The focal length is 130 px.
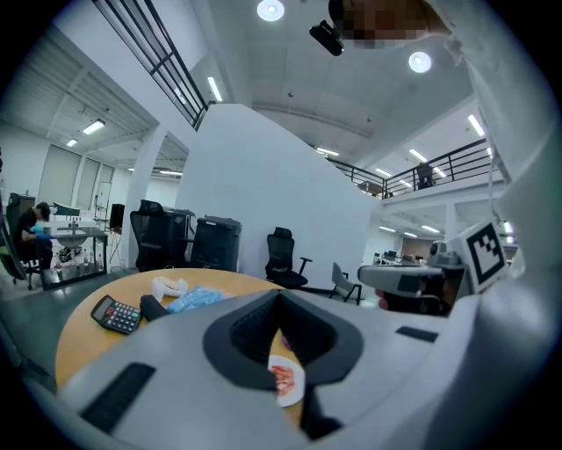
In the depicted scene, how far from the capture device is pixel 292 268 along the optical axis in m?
2.271

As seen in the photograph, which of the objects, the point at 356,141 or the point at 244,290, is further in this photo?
the point at 356,141

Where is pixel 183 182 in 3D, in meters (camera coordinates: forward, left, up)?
(2.184, 1.870, 0.828)

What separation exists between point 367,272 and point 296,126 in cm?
555.6

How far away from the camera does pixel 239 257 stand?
2.184 metres

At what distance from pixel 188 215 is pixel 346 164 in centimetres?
448.1

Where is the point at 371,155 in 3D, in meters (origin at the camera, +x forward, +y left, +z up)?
(4.080, -3.472, 2.642)

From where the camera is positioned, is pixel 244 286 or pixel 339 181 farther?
pixel 339 181

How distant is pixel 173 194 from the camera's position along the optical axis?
3.432m

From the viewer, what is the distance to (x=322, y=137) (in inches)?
172.56

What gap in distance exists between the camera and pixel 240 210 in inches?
87.79

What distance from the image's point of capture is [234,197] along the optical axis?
2230 mm

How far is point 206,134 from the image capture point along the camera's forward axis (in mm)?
2231

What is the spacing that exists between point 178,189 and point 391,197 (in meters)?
5.455

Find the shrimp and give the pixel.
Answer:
[284,377]

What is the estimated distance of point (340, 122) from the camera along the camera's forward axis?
360.9 centimetres

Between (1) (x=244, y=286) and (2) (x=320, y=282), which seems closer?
(1) (x=244, y=286)

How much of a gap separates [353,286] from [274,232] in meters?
1.401
